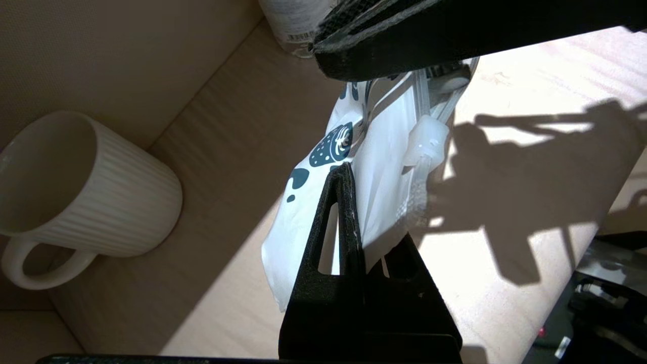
Point 549,83 sits 26 cm from the camera.
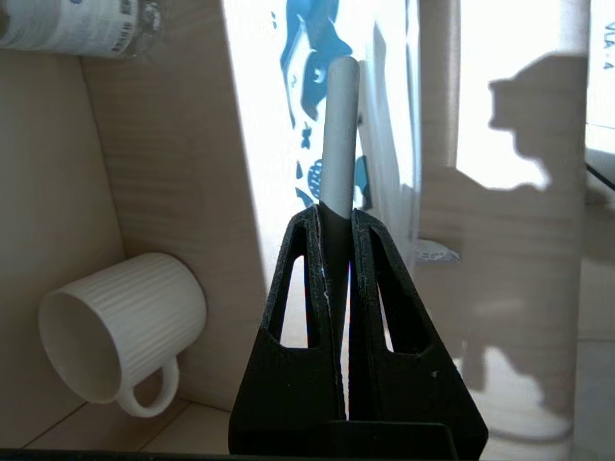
Point 597,91 sits 61 cm from the camera.
